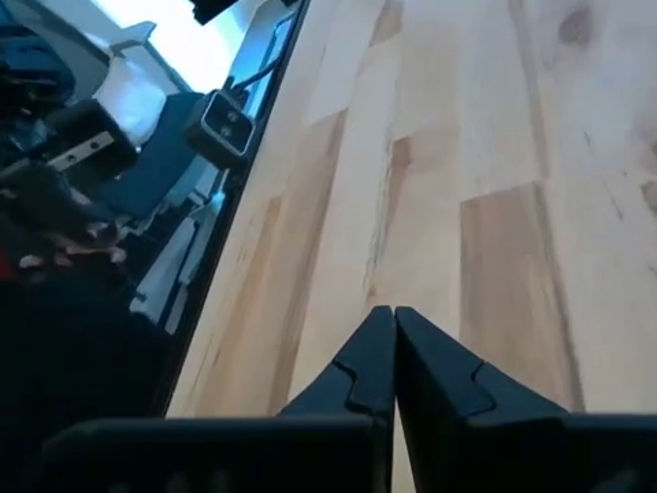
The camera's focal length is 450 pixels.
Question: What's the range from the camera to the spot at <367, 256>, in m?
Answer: 0.234 m

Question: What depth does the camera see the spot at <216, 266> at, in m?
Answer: 0.320 m

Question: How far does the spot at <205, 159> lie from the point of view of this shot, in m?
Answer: 0.362 m

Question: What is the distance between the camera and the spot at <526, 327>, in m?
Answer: 0.162 m

